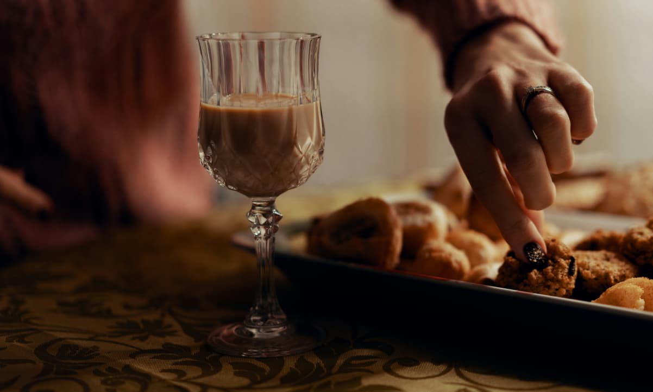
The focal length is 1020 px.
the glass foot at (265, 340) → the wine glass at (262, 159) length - 8.7 centimeters
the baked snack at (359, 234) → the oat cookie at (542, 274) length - 10.4 centimeters
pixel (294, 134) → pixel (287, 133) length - 0.4 centimeters
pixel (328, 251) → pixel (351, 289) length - 2.7 centimeters
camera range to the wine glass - 47.3 centimeters
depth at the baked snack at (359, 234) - 52.6 centimeters
